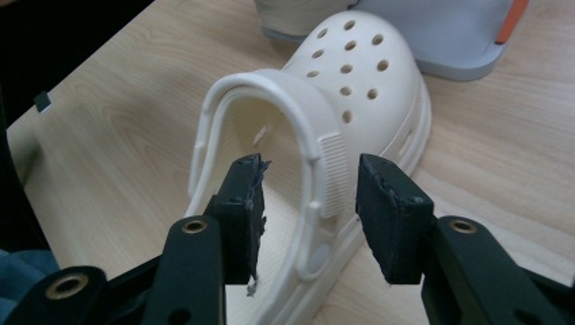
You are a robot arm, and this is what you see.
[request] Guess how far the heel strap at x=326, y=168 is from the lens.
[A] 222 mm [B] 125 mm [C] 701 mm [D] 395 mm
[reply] B
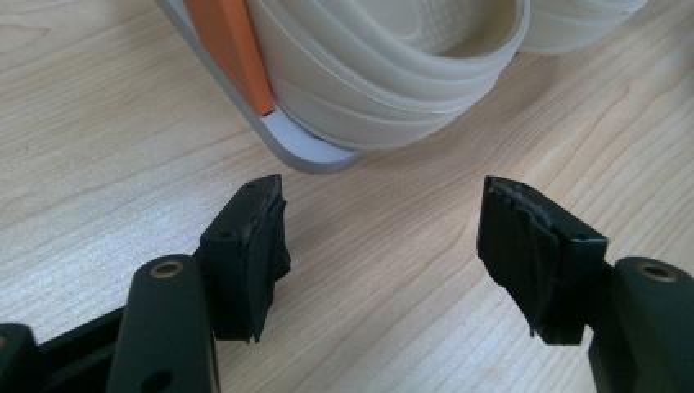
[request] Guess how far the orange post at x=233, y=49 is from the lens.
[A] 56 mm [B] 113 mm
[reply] B
